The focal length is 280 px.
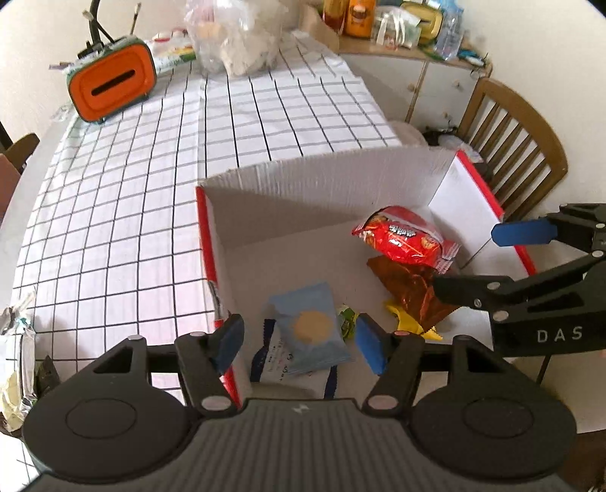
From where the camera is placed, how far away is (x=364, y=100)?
495mm

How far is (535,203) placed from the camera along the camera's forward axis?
0.624 metres

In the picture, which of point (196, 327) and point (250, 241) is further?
point (250, 241)

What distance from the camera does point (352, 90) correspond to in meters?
0.511

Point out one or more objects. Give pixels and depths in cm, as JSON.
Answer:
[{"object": "orange container", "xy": [114, 83], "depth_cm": 40.7}, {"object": "light blue packet", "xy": [310, 329], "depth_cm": 24.4}, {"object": "white-and-navy packet", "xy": [273, 367], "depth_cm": 24.2}, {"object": "checked tablecloth", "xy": [151, 189], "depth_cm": 36.4}]

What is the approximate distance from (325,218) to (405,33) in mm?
705

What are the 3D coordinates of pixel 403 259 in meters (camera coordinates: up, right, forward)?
(-0.007, 0.098, 0.258)

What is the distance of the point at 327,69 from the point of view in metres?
0.558

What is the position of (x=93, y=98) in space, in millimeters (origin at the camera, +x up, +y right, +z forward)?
(313, -421, 396)

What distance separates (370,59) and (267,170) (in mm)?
630

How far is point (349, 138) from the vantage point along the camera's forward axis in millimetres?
428

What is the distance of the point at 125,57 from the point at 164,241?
1.374ft

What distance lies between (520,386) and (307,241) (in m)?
0.284

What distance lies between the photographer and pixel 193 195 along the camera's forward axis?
14.18 inches

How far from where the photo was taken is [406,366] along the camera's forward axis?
2.93 inches

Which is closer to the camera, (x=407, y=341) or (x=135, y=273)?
(x=407, y=341)

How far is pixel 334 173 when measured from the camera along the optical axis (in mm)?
267
